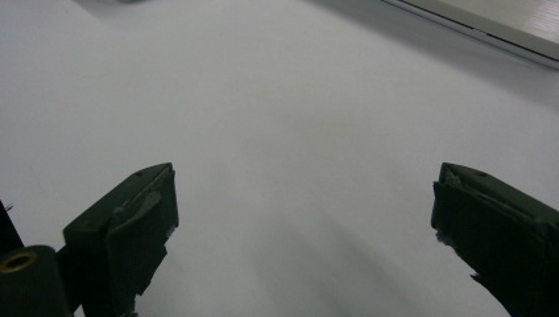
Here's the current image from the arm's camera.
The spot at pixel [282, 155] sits 16 cm from the camera.
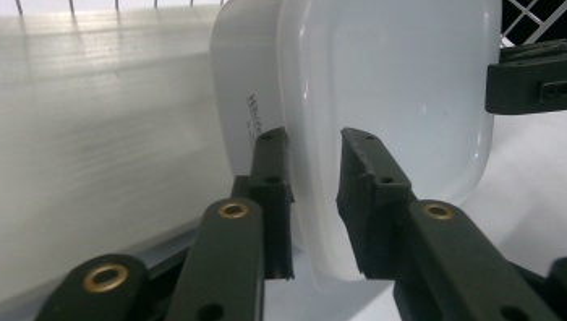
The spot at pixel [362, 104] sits 13 cm from the camera.
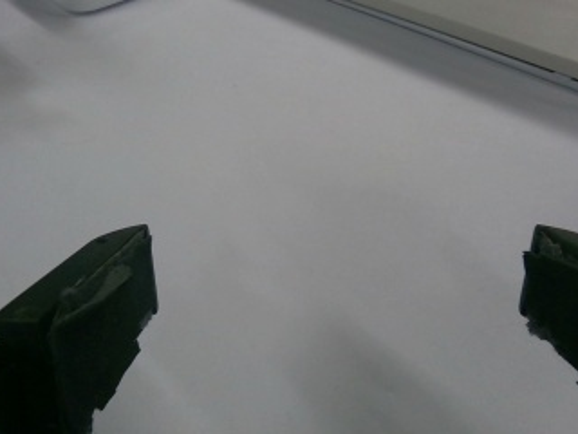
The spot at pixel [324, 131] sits 22 cm from the camera.
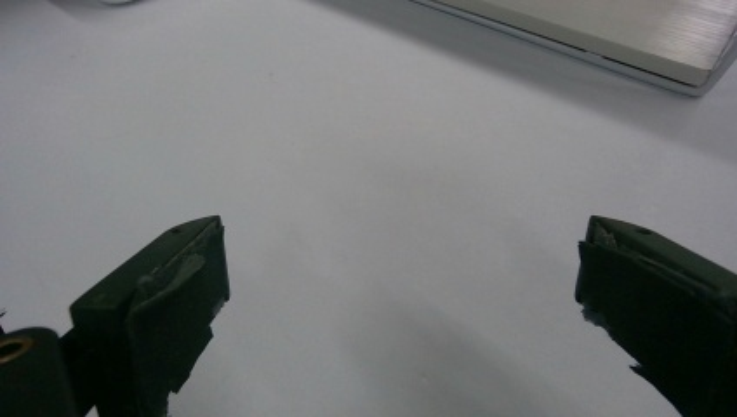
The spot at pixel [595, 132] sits 19 cm from the camera.
